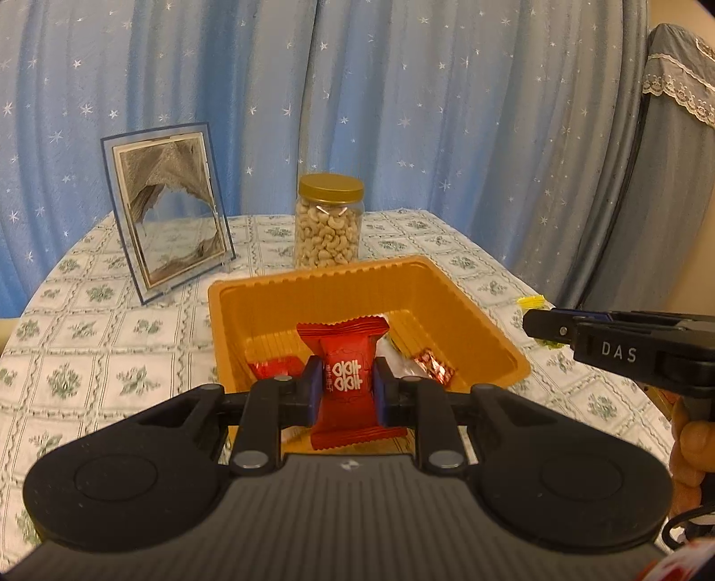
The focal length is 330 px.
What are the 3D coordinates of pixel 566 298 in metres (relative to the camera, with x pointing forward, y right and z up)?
(1.242, 0.958, -0.070)

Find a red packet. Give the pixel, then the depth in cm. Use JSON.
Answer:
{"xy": [346, 379], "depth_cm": 13.8}

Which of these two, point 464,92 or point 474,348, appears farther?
point 464,92

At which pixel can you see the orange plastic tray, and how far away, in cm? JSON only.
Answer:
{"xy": [464, 309], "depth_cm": 35.5}

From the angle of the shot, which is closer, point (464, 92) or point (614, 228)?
point (464, 92)

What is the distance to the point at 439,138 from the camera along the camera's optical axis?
2.415 ft

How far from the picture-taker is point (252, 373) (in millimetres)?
315

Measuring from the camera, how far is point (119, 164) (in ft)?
1.04

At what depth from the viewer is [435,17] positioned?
0.57 metres

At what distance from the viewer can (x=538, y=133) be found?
780 millimetres

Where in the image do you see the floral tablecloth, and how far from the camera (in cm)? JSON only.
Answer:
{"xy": [90, 321], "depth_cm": 33.8}

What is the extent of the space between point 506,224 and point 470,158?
0.741ft

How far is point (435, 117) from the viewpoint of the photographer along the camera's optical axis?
702 millimetres

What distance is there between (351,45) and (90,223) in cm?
72.0

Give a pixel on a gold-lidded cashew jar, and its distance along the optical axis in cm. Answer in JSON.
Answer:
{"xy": [328, 223], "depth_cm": 44.7}

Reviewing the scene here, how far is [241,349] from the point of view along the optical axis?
341mm

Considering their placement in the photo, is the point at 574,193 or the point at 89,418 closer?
the point at 89,418

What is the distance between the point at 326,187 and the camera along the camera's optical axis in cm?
43.6

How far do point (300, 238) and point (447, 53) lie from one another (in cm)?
56.6

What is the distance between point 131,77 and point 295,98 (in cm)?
35.9

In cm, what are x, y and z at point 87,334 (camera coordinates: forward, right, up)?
(31.7, -32.4, -6.5)
